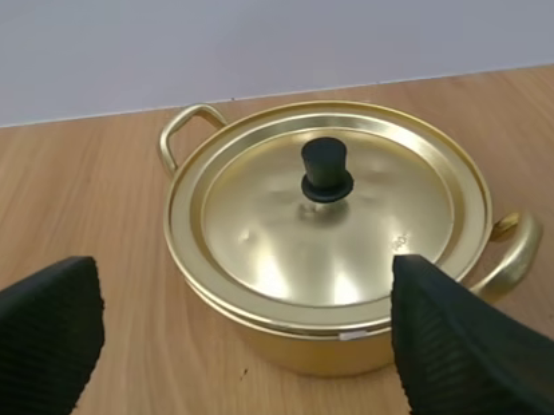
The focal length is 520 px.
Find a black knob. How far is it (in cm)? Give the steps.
Position in the image: (325, 170)
Edge pixels: (327, 137), (327, 202)
Size in pixels = 202 - 137 = 65 px
Physical size ≈ 3.3 cm
Depth = focal length × physical size / size in pixels = 520 × 3.3 / 65 = 26.4 cm
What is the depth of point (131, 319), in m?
0.308
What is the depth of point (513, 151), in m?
0.408
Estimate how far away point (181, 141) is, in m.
0.446
